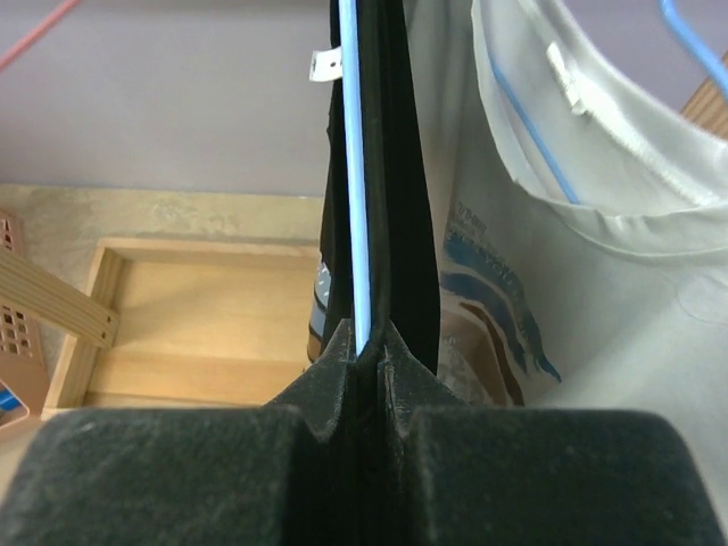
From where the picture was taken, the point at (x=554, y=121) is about 21 cm away.
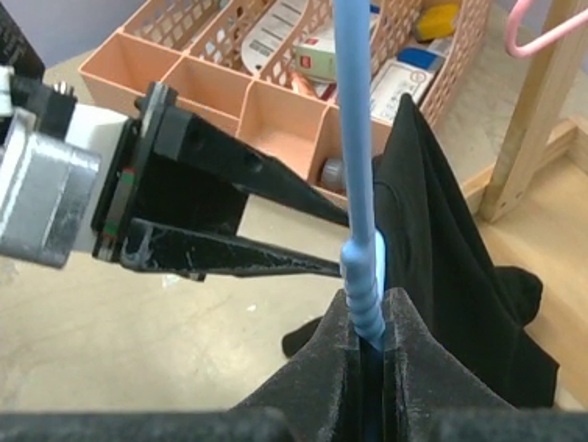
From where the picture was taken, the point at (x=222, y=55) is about 70 cm away.
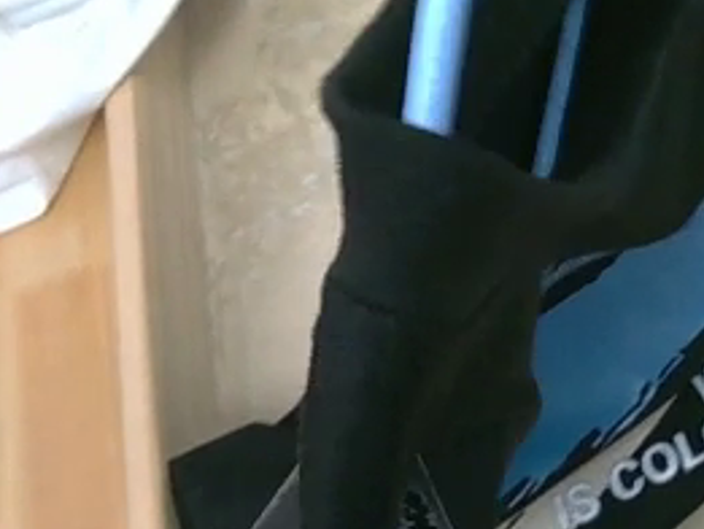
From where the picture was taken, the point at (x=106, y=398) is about 46 cm away.
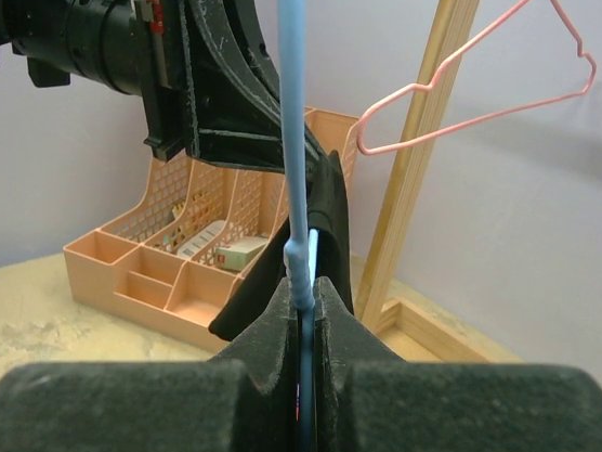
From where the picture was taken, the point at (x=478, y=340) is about 66 cm away.
